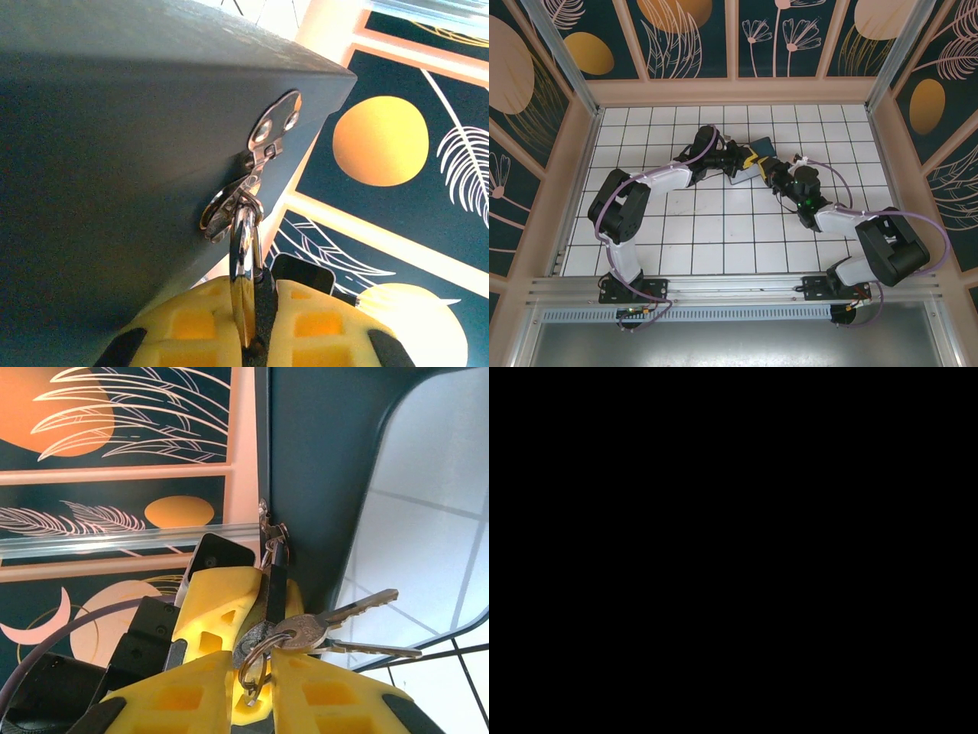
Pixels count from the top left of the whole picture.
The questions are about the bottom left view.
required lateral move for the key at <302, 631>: right
